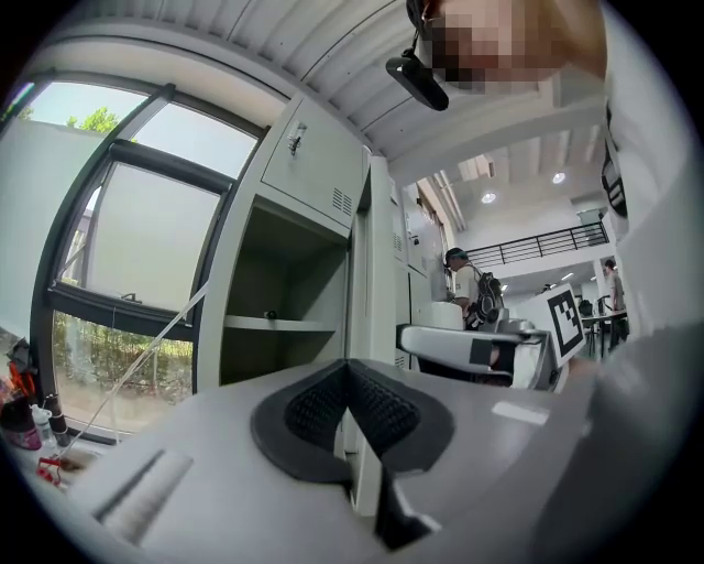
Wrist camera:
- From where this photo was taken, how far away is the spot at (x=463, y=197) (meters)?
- 4.52 metres
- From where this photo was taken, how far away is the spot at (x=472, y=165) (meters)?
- 3.38 metres
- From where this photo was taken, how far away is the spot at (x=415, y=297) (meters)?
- 0.66 metres
